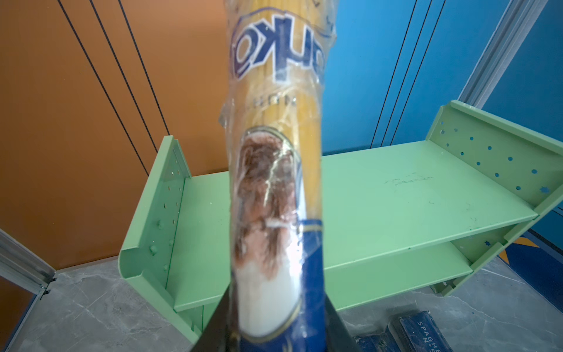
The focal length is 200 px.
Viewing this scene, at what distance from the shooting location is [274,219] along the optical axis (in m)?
0.057

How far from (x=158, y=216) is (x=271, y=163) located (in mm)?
207

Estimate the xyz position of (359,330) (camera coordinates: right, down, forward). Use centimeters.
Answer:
(17.6, 30.6, 40.8)

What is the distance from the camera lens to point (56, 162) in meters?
0.384

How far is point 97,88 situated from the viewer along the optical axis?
334 millimetres

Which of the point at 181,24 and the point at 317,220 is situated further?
the point at 181,24

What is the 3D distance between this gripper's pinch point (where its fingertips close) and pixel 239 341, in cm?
4.0

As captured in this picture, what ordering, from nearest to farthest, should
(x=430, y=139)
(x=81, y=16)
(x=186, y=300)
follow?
(x=186, y=300) < (x=81, y=16) < (x=430, y=139)

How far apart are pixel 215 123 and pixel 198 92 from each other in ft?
0.218

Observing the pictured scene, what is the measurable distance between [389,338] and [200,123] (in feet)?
1.798

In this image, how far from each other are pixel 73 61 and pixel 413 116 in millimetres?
756

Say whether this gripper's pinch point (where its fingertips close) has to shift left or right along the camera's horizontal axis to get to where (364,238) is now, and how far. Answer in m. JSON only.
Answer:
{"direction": "right", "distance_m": 0.115}

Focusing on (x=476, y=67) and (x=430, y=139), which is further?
(x=476, y=67)

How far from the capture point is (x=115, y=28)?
0.297 m

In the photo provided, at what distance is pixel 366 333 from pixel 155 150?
1.859 ft

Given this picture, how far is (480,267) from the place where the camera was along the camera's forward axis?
359 mm

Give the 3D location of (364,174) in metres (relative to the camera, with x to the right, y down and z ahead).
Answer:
(0.155, 0.003, 0.340)

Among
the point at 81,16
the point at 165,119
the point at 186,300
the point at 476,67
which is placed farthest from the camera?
the point at 476,67

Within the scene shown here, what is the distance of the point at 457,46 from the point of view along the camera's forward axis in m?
0.467

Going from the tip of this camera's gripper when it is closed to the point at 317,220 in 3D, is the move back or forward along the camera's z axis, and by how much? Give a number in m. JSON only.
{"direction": "back", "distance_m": 0.034}

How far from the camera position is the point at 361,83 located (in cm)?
46.2

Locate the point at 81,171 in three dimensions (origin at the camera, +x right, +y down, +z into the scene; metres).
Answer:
(-0.399, -0.001, 0.407)

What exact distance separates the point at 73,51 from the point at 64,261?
53.0cm

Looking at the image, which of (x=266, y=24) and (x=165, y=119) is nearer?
(x=266, y=24)

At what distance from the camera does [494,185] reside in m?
0.316

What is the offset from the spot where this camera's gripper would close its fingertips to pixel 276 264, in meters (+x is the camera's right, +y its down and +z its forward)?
(0.001, -0.027, -0.039)

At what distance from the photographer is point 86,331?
0.416m
